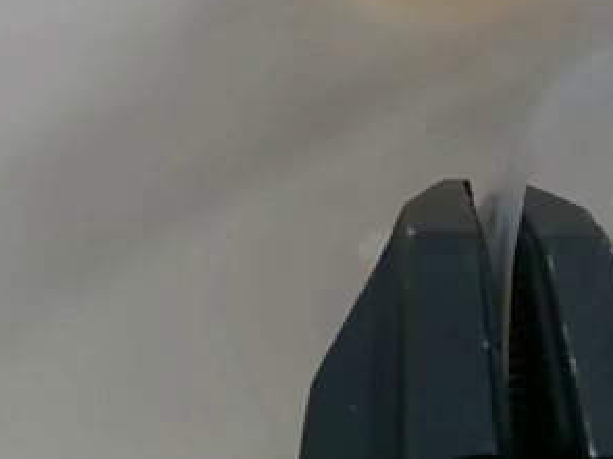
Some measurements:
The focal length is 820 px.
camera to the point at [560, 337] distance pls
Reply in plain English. That's 6.6 cm.
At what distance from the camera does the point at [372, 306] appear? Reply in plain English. The point at [372, 306] sits about 7.2 cm away.
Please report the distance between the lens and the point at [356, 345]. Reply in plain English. Somewhere near 6.9 cm.
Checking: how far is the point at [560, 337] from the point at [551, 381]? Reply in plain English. Roughly 0.4 cm.
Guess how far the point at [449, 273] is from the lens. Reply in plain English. The depth is 7.0 cm.
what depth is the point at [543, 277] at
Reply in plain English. About 7.2 cm from the camera.
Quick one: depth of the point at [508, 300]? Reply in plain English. Close to 7.8 cm.
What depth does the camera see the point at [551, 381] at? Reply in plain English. 6.5 cm or so.
